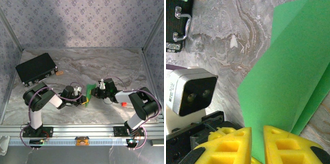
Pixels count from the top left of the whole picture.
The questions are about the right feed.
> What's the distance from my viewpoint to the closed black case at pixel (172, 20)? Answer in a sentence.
The closed black case at pixel (172, 20) has a depth from the camera of 14.6 inches.
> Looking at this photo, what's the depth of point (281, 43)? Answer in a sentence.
Looking through the camera, point (281, 43) is about 4.3 inches away.
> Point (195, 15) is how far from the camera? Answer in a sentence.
Point (195, 15) sits 13.4 inches from the camera.
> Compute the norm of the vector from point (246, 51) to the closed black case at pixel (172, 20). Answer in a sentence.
The closed black case at pixel (172, 20) lies at a distance from point (246, 51) of about 12.6 inches.
